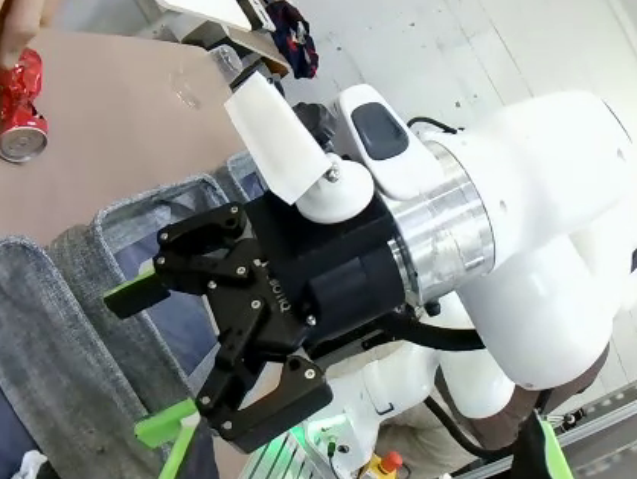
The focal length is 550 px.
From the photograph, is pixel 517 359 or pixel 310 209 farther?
pixel 517 359

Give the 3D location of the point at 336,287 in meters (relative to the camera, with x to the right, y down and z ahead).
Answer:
(0.009, 0.024, 0.281)

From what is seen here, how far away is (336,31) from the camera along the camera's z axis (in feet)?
11.556

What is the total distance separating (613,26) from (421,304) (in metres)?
3.698

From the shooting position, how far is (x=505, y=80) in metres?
3.385

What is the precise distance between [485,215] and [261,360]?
0.466ft

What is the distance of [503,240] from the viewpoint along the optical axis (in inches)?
11.69

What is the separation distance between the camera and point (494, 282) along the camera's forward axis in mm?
350

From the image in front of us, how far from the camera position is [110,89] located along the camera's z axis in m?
0.719

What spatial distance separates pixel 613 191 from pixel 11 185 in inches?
19.96

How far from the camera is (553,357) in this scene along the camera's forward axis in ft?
1.191

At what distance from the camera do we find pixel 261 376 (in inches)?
11.29

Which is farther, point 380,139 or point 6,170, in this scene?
point 6,170

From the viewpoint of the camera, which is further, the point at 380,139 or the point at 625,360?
the point at 625,360

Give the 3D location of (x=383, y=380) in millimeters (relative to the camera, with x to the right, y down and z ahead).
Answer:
(118, 257, 985)

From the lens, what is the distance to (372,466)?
1.078 metres

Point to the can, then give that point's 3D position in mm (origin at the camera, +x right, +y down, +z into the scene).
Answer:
(22,104), at (-288, -136, 478)

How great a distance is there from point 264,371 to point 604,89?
12.049 ft
